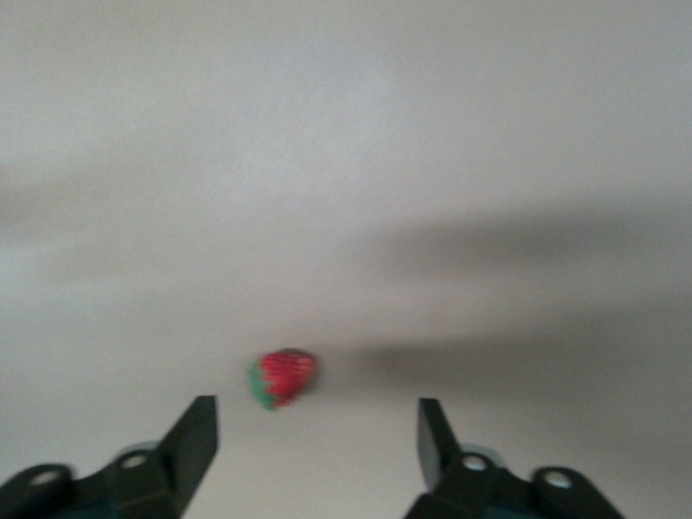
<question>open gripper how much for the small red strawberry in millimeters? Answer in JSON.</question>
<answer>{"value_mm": 37}</answer>
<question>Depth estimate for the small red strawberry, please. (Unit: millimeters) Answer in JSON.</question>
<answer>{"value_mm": 236}</answer>
